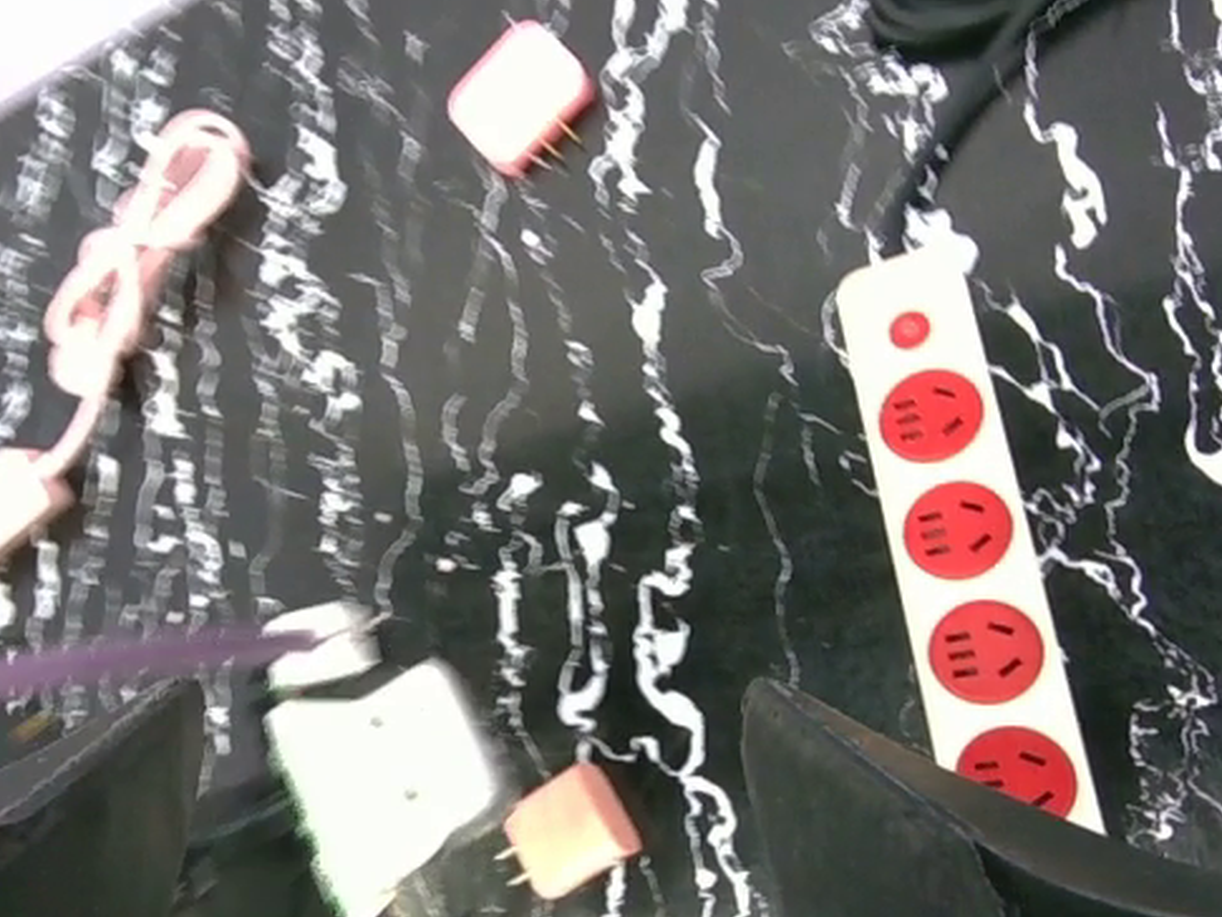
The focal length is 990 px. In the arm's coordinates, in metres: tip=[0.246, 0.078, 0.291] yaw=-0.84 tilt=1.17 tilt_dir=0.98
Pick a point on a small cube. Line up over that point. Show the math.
Small cube: pixel (530, 86)
Where the gripper would land: (838, 766)
Offset right in the picture ≈ -0.116 m
Offset up in the picture ≈ 0.343 m
Picture right, in the arm's axes = (cos(yaw), sin(yaw)) = (cos(-0.84), sin(-0.84)) = (0.667, -0.745)
Picture up, in the arm's axes = (-sin(yaw), cos(yaw)) = (0.745, 0.667)
Move = offset right * picture right + offset up * picture up = -0.116 * (0.667, -0.745) + 0.343 * (0.745, 0.667) = (0.178, 0.315) m
Target = tip + move = (0.246, 0.078) + (0.178, 0.315) = (0.424, 0.393) m
Length of the move = sqrt(0.178^2 + 0.315^2) = 0.362 m
Lined up already (within 0.02 m)? 0.362 >= 0.02, so no
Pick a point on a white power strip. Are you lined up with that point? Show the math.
White power strip: pixel (988, 658)
Where the gripper would land: (838, 766)
Offset right in the picture ≈ 0.060 m
Offset up in the picture ≈ 0.034 m
Picture right, in the arm's axes = (cos(yaw), sin(yaw)) = (cos(-0.84), sin(-0.84)) = (0.667, -0.745)
Picture up, in the arm's axes = (-sin(yaw), cos(yaw)) = (0.745, 0.667)
Move = offset right * picture right + offset up * picture up = 0.060 * (0.667, -0.745) + 0.034 * (0.745, 0.667) = (0.065, -0.022) m
Target = tip + move = (0.246, 0.078) + (0.065, -0.022) = (0.311, 0.056) m
Length of the move = sqrt(0.065^2 + (-0.022)^2) = 0.069 m
Lined up (within 0.02 m)? 0.069 >= 0.02, so no
